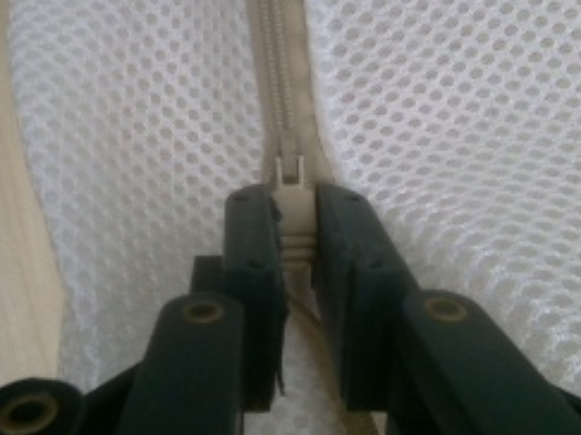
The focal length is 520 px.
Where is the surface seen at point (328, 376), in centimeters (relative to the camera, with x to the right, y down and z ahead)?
(0.7, 2.8, 9.6)

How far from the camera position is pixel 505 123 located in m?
0.130

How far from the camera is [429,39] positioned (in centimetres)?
13.2

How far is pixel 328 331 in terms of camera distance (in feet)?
0.277

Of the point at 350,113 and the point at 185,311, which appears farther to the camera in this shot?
the point at 350,113

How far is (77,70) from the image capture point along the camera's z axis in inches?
5.05

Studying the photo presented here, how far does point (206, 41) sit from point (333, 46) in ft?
0.115

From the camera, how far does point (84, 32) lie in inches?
5.12

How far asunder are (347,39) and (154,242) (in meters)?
0.067

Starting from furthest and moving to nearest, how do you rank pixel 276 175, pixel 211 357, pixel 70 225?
pixel 70 225 → pixel 276 175 → pixel 211 357

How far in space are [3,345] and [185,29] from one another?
9.3 centimetres

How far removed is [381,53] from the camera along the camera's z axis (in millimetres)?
130

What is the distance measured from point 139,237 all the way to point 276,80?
0.163 feet

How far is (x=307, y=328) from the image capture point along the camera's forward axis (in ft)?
0.319

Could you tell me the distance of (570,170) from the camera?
0.127 metres

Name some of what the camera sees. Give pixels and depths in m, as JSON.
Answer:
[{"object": "closed zipper", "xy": [276, 22], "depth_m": 0.106}]

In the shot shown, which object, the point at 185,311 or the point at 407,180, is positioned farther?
the point at 407,180

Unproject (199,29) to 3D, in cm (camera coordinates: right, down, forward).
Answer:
(-2.3, -4.8, 12.9)
